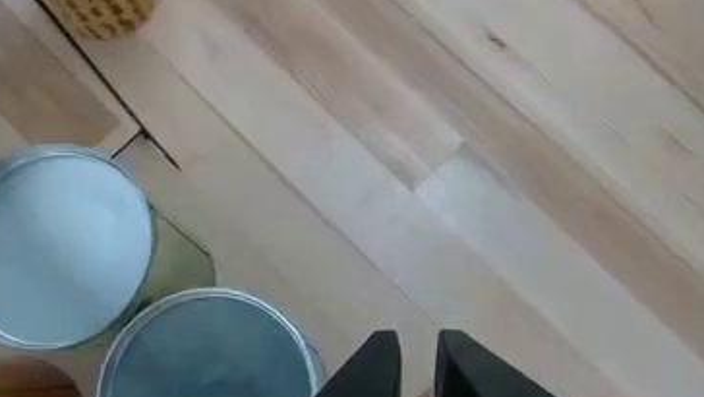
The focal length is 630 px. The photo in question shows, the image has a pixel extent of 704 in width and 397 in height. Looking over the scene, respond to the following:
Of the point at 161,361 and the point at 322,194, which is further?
the point at 322,194

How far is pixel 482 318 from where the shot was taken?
337mm

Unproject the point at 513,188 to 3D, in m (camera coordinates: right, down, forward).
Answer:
(0.091, -0.005, 0.355)

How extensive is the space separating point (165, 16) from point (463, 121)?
186mm

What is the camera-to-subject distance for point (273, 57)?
0.376 metres

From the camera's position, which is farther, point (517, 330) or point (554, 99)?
point (554, 99)

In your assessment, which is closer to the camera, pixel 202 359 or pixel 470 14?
pixel 202 359

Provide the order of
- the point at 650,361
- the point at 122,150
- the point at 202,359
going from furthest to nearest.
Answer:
the point at 122,150 > the point at 650,361 > the point at 202,359

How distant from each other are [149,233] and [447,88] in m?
0.218

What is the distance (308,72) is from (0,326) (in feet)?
0.745

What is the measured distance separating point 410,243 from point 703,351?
0.556 feet

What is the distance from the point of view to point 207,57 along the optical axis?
1.233 ft

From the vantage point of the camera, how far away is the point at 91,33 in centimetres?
36.9

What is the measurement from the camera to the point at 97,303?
0.653 ft

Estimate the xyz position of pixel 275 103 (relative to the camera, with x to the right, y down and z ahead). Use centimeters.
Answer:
(-4.4, -5.4, 36.8)

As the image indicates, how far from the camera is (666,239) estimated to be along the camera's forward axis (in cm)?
34.8

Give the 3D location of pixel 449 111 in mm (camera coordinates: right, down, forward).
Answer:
(56, -50, 367)

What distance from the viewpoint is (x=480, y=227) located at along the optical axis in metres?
0.350

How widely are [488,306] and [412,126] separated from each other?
0.110m

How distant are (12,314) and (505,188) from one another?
0.834ft

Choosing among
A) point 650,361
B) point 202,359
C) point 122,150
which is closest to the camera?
point 202,359

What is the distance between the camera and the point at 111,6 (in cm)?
34.2

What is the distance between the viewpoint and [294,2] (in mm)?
385
